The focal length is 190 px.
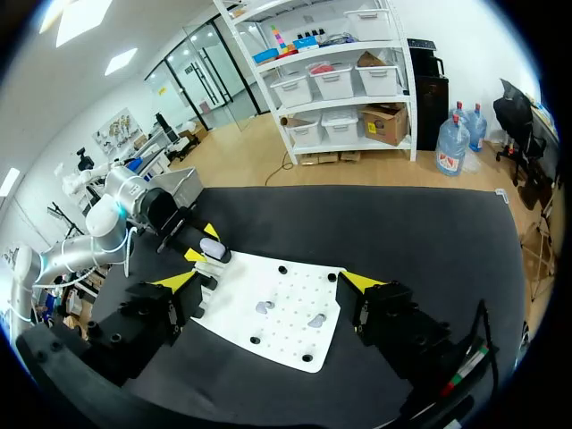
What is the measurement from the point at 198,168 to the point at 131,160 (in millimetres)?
1229

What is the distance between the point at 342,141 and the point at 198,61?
347.8cm

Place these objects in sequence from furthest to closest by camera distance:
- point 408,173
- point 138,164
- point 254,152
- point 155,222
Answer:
point 254,152 → point 138,164 → point 408,173 → point 155,222

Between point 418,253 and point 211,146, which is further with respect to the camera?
point 211,146

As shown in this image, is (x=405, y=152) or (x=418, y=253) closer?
(x=418, y=253)

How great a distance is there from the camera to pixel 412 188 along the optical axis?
300mm

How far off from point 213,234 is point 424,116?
172.5 cm

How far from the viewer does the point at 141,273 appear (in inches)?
17.07

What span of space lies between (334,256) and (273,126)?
2780 mm

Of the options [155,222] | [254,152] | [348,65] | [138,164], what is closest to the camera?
[155,222]

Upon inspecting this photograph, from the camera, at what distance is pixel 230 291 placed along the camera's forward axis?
30.0 centimetres

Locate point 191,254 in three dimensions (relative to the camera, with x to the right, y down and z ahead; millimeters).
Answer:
(-155, 85, 320)

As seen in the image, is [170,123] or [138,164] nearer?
[138,164]

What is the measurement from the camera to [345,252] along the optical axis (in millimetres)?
279

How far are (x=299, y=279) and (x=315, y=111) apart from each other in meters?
1.686

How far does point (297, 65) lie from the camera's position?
1.421m

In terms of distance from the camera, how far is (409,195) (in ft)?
0.959

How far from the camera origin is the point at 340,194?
1.193ft

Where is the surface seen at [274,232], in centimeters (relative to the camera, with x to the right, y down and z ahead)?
(-0.1, 4.7, 36.3)

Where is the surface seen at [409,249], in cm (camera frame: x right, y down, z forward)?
(20.7, 6.4, 23.2)

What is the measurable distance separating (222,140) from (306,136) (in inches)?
81.46

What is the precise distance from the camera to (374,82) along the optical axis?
94.6cm

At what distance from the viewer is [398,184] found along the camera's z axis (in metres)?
1.211
